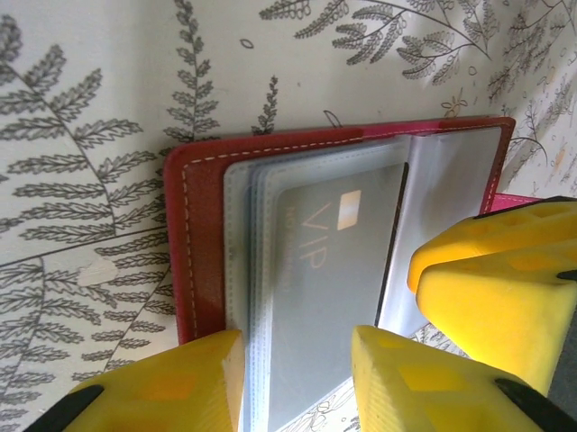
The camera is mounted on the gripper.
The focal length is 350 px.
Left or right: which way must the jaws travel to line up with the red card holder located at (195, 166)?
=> left
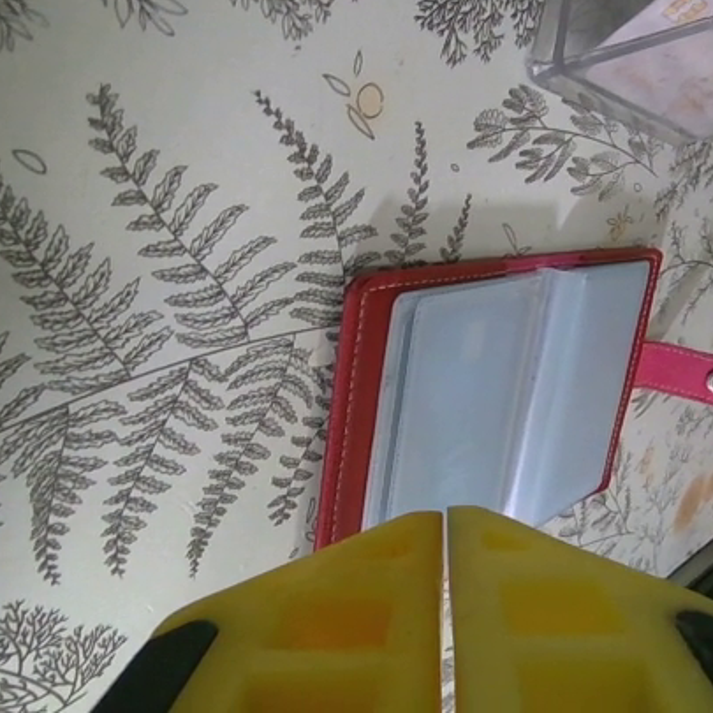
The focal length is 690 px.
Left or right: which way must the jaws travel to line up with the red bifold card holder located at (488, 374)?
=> right
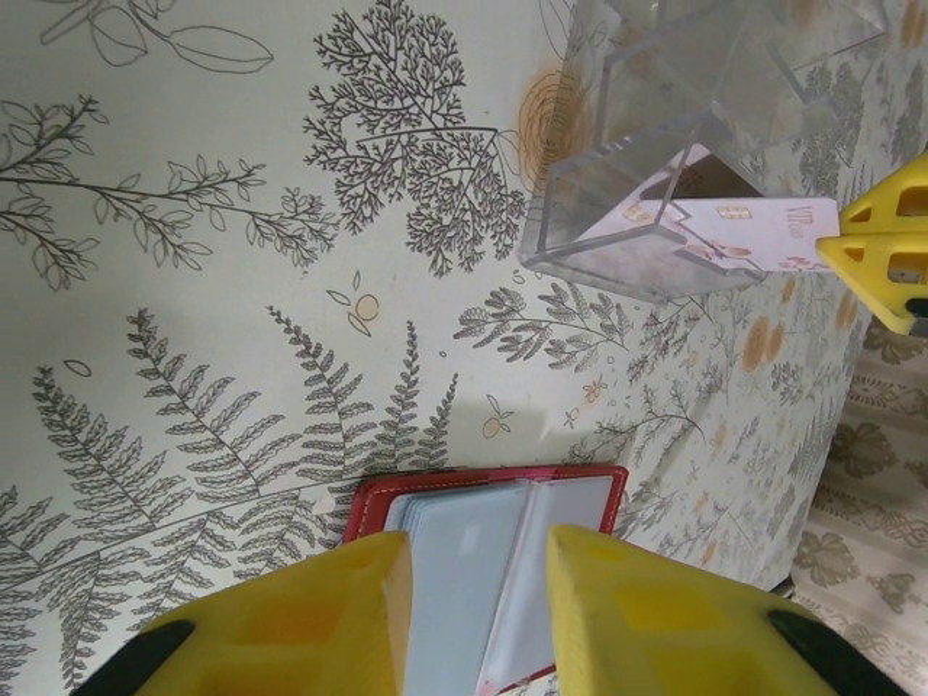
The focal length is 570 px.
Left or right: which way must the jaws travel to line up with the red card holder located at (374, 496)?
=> left
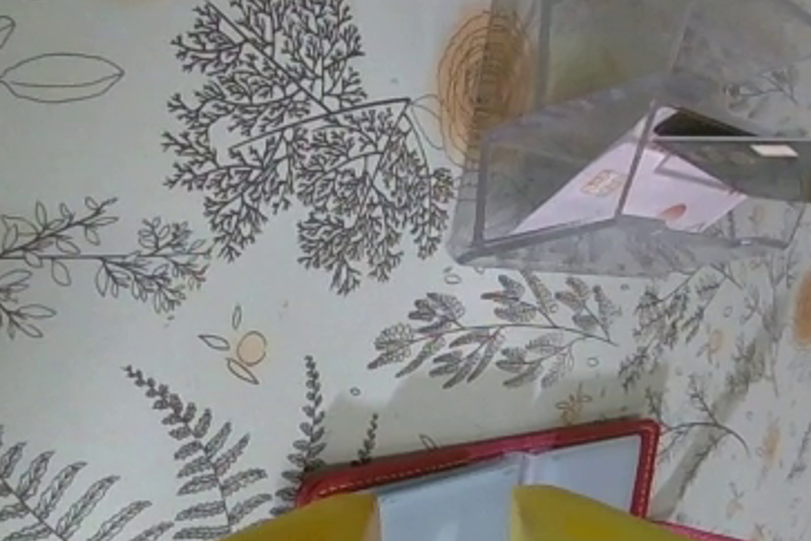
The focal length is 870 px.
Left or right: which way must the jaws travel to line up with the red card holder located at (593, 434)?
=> right
